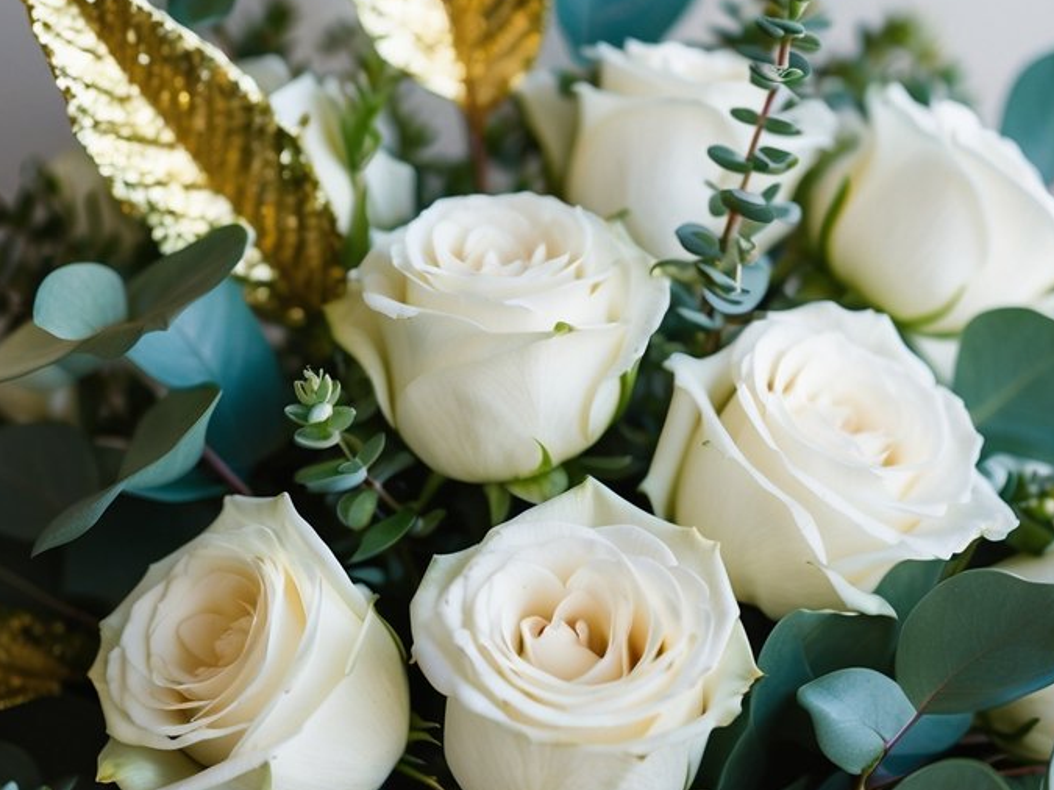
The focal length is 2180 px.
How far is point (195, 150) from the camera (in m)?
0.431
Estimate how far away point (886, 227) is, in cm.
44.9
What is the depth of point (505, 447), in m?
0.397
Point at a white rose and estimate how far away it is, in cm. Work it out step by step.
Pixel: (818, 458)
Endpoints: (667, 416), (1012, 514)
Size in the image = sqrt((1012 - 667)^2 + (514 - 416)^2) = 359 px
Real size: about 6.5 cm
Depth = focal length * real size / size in the image = 2180 * 6.5 / 359 = 39.5 cm
